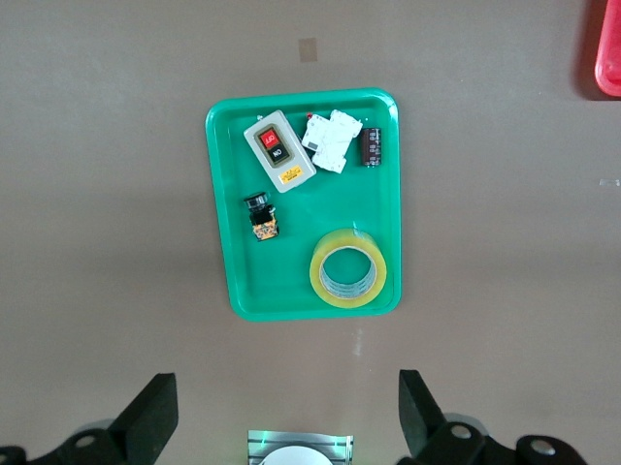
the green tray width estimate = 26.4cm
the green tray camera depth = 60.0cm
